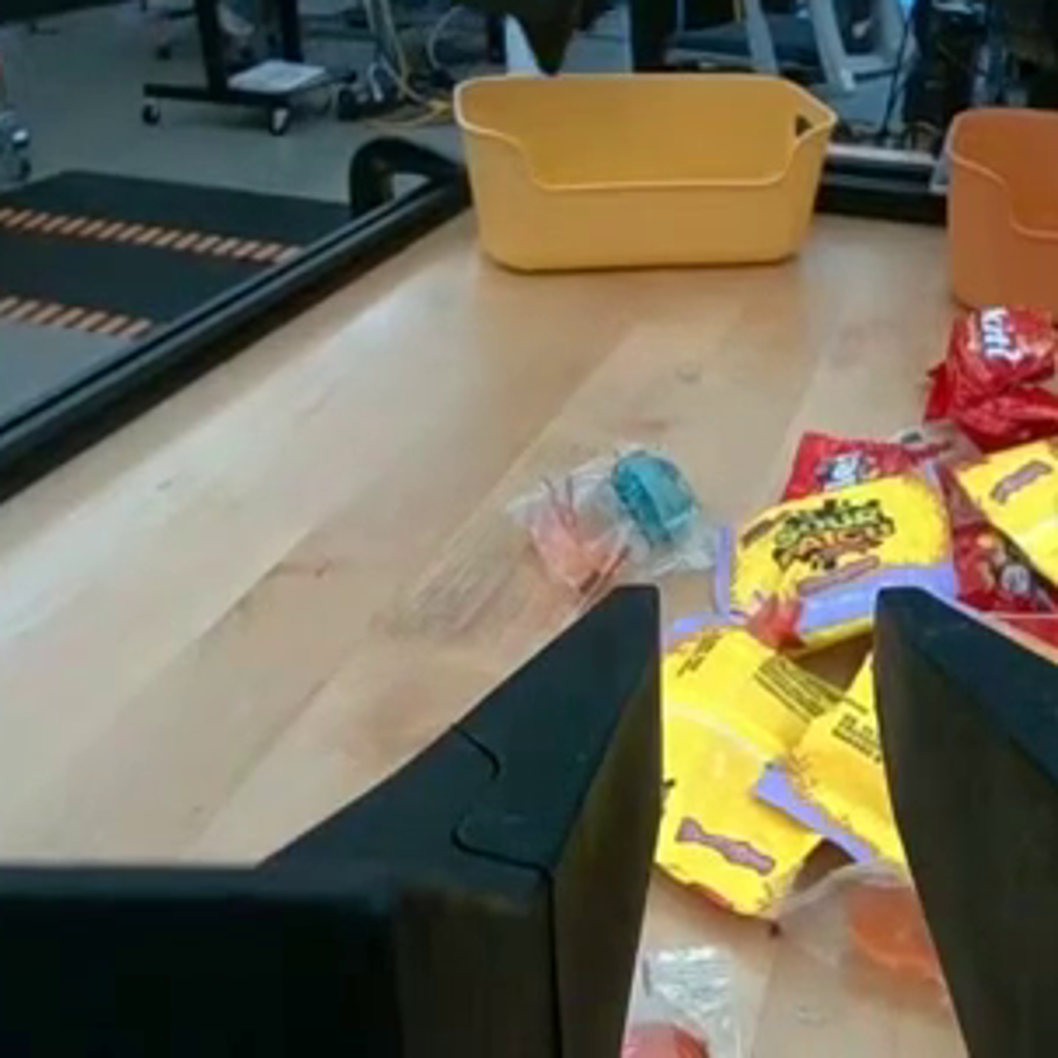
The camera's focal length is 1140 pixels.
Distance, the candy at 738,696 to the yellow bin at 640,186 (inches)? Round it.
14 inches.

How far does the camera sit from the candy at 738,696 (inches)? Round it.
12 inches.

What depth does the camera see the yellow bin at 640,186 at (inches)? Round it.
23 inches.

Actual length of the yellow bin at 640,186, please. Measure in inches. Round it.
7 inches.

